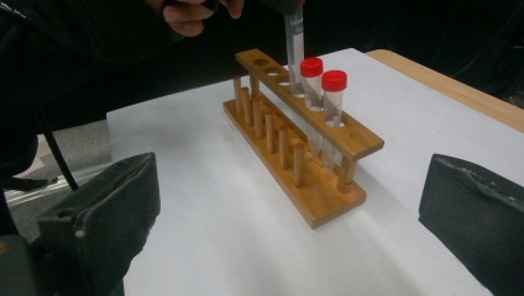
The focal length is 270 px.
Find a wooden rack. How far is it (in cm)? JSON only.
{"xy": [324, 194], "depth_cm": 27.7}
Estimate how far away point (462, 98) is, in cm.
45.8
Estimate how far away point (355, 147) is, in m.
0.225
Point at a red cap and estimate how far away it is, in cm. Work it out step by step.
Pixel: (334, 77)
Edge pixels: (321, 80), (346, 80)
Apparent span = 346 - 321 = 25 px
Real span ≈ 2.0 cm
Depth = focal length · real span / apparent span = 270 · 2.0 / 25 = 21.6 cm
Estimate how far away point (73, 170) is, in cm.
124.8
